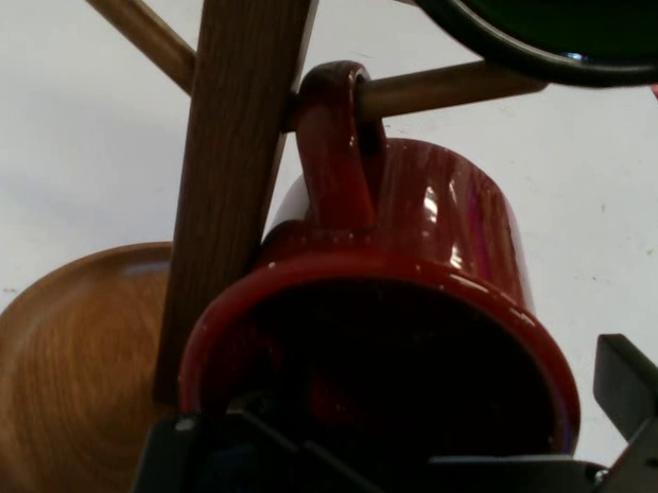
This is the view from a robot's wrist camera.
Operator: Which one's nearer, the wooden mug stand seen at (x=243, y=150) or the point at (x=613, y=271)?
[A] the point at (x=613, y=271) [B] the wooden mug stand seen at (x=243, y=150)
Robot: B
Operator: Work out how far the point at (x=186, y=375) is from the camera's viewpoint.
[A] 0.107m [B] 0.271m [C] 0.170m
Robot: C
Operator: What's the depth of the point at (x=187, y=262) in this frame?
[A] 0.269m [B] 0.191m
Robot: B
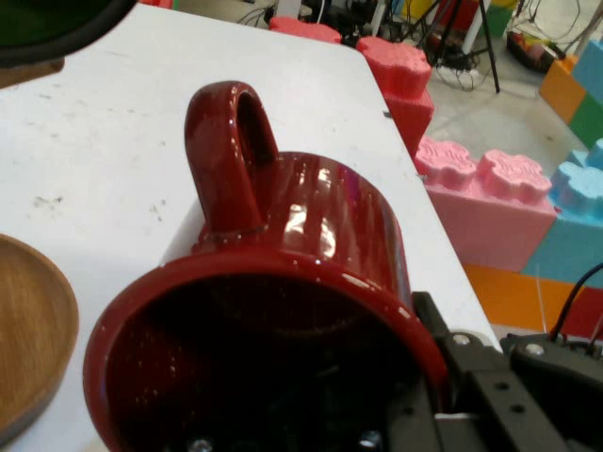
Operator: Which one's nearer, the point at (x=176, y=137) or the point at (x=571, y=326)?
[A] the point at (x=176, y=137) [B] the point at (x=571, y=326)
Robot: A
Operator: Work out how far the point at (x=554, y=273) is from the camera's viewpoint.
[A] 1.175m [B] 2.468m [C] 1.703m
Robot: A
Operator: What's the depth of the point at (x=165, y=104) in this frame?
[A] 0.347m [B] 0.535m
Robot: B
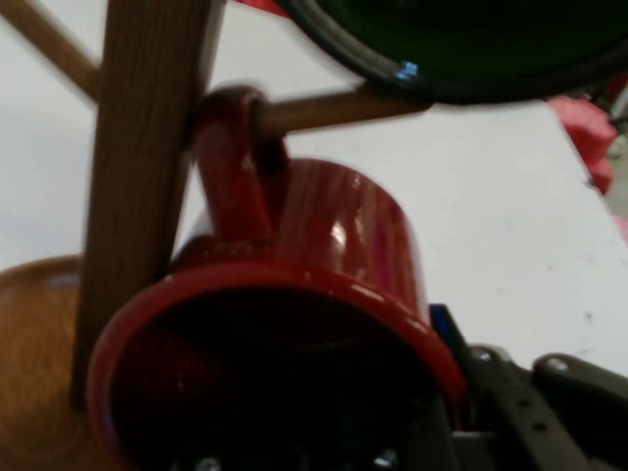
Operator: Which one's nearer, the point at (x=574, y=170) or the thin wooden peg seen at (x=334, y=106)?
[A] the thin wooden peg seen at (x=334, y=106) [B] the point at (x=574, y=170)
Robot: A
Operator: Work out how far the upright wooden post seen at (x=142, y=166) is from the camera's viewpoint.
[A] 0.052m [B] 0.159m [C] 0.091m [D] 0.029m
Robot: B
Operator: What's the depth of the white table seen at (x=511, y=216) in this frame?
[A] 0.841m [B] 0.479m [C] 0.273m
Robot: B
